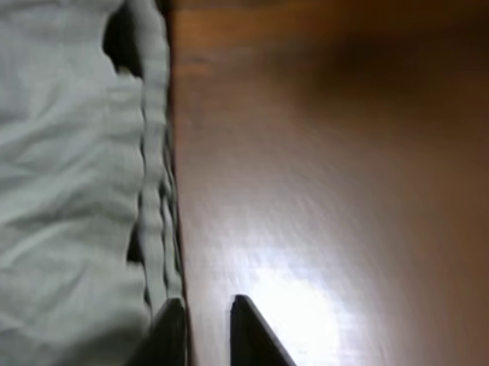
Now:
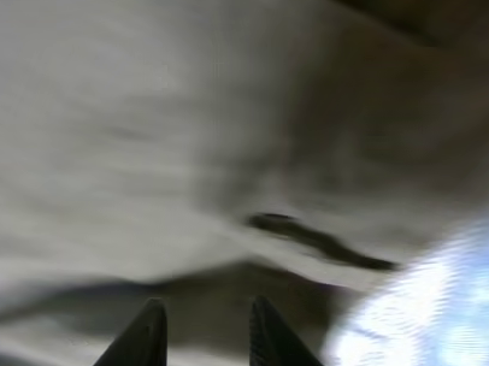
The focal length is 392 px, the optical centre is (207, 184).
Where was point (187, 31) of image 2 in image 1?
[34, 174]
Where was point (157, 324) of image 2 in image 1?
on the gripper
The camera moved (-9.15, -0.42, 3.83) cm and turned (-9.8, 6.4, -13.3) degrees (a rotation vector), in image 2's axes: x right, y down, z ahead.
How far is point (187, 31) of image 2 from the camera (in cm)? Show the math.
In image 1: (34, 174)
Lens distortion: small
Corrected for the turn = (34, 174) rotated by (9.8, -6.4, 13.3) degrees = (-11, 55)
Shift in x = -11 − 187 = -198 px
Pixels from centre = -11 − 207 = -218 px
Depth = (focal length × move right − pixels from centre × move ahead) / shift = (392 × (-9.15) − (-218) × 3.83) / (-198) = (-3586.8 − (-834.94)) / (-198) = -2751.86 / (-198) = 13.9 cm
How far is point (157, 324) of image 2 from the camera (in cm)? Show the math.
In image 1: it moves with the camera, so can't triangulate
Depth ≈ 8.0 cm
